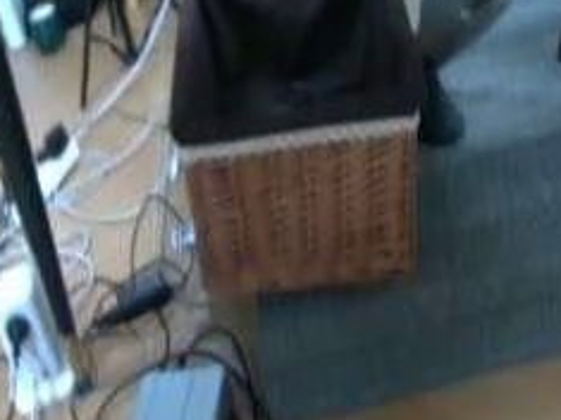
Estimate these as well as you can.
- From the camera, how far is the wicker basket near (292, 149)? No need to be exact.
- It's 40 inches away.
